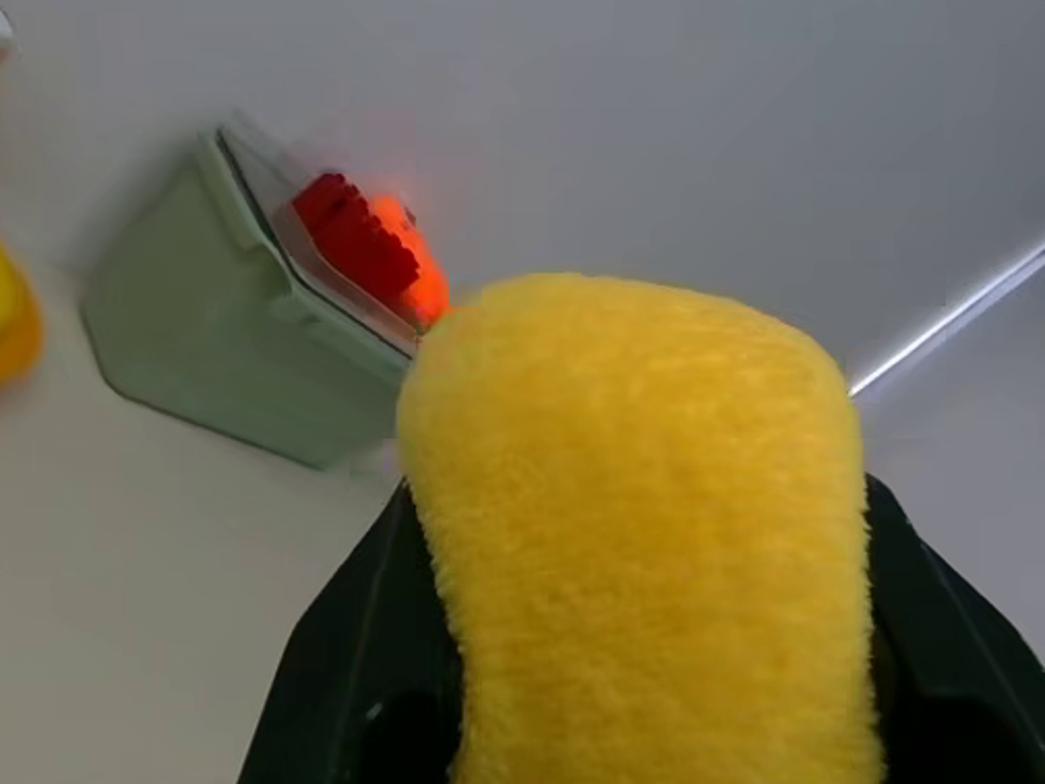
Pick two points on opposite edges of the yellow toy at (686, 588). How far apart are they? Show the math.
Real size ~ 3.4 cm
Edge pixels: (446, 604), (865, 577)
Size in pixels = sqrt((865 - 446)**2 + (604 - 577)**2) = 420 px
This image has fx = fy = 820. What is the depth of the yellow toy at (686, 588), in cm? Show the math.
Depth = focal length * real size / size in pixels = 820 * 3.4 / 420 = 6.6 cm
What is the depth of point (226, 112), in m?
0.55
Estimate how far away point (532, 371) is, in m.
0.07
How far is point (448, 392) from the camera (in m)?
0.07
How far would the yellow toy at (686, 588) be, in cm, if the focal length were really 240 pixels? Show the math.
Depth = focal length * real size / size in pixels = 240 * 3.4 / 420 = 1.9 cm
